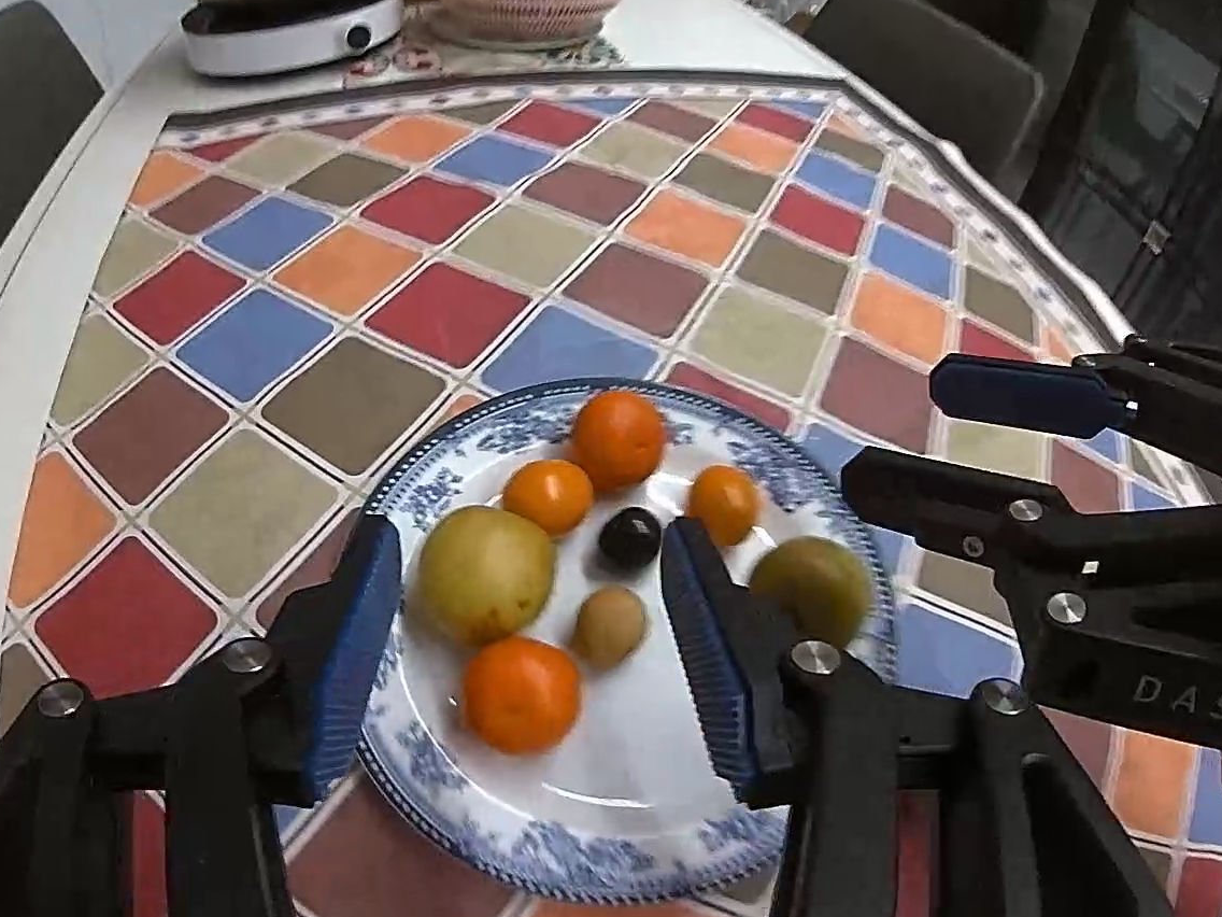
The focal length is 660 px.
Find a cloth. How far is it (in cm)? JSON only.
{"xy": [453, 236], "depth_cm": 40.0}
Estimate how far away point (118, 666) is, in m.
0.21
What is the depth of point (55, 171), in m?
0.47
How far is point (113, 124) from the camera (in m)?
0.53
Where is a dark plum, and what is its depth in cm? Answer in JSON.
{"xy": [630, 535], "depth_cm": 23.8}
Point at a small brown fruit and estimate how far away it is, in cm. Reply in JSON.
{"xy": [609, 626], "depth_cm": 21.1}
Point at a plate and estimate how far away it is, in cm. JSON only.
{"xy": [431, 483], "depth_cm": 26.5}
